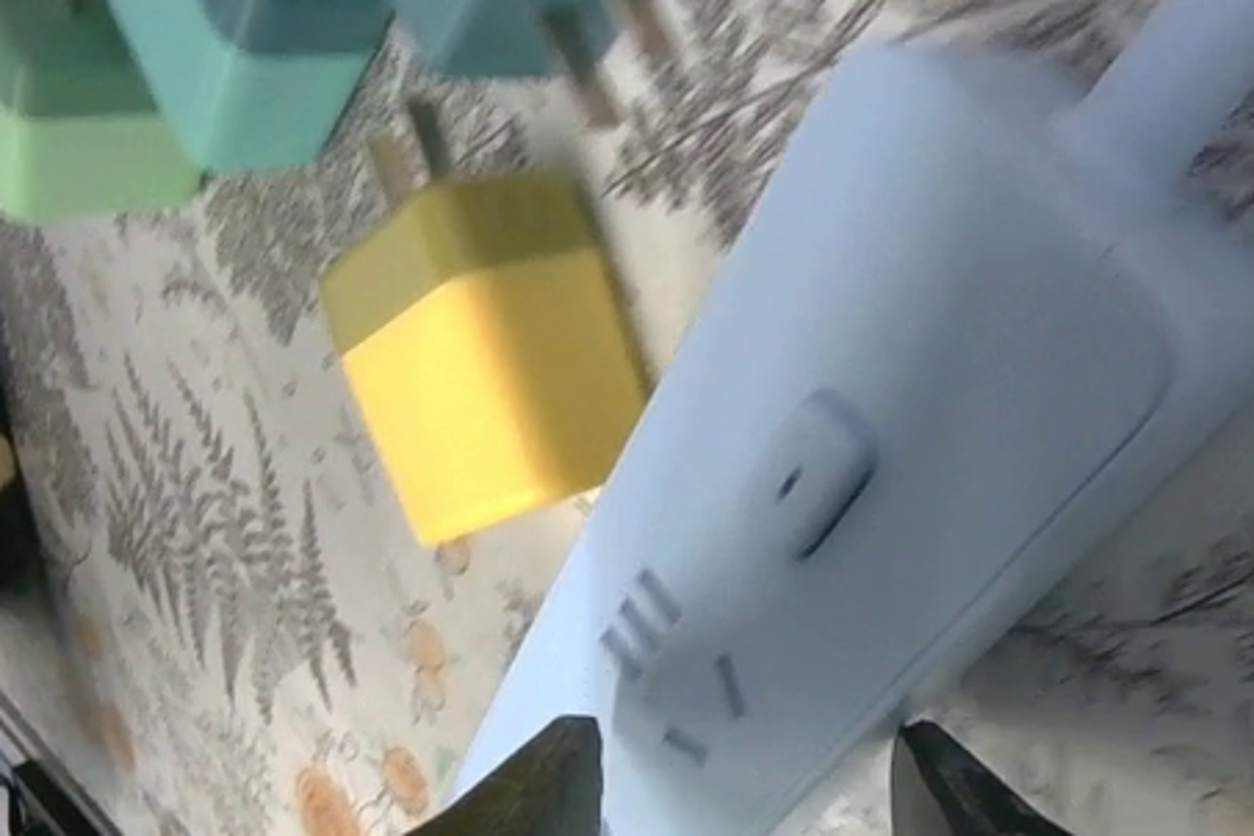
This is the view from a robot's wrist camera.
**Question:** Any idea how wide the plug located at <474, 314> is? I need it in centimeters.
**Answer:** Around 4.3 centimeters.

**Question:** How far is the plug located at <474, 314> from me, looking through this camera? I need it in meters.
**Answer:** Around 0.157 meters.

